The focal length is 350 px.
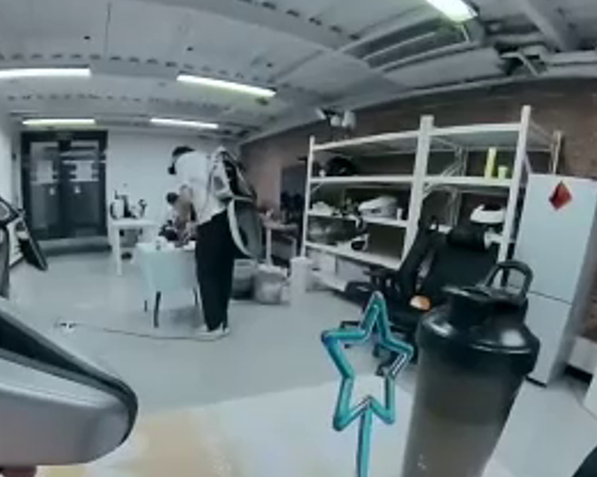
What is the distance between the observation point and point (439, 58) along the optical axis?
305.8 cm

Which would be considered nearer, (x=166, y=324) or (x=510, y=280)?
(x=510, y=280)

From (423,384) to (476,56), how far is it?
11.216 feet

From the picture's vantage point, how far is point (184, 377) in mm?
2121

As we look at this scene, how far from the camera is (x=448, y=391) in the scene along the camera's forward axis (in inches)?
7.82

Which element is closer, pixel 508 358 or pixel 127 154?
pixel 508 358

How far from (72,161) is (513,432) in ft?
23.803

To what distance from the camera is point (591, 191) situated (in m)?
1.827

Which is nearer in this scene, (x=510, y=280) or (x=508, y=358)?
(x=508, y=358)

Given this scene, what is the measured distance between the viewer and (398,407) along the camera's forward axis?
0.431 meters

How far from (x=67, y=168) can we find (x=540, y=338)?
23.689ft

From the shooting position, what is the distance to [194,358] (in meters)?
2.384

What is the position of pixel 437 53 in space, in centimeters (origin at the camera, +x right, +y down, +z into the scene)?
(116.8, -173.8, 301.0)

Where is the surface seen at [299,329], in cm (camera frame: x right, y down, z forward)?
(-0.2, 80.1, 305.8)

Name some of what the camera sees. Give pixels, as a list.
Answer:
- star stick (363, 368)

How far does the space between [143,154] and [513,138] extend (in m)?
5.643

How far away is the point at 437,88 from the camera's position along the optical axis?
3.609 metres

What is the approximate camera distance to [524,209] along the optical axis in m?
2.230
